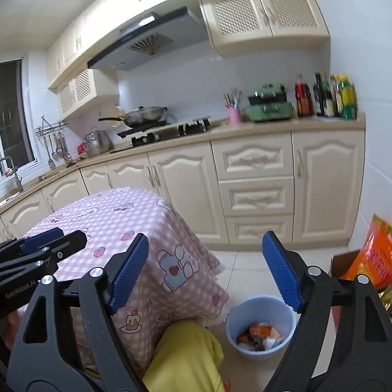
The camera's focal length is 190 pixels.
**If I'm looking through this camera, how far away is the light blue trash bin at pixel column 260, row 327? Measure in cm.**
61.5

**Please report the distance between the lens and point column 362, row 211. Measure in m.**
0.701

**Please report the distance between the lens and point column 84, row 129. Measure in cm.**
193.6

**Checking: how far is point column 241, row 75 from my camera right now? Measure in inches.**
45.1

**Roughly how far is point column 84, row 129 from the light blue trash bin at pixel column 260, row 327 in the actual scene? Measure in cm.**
255.0

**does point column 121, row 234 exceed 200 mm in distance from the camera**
Yes

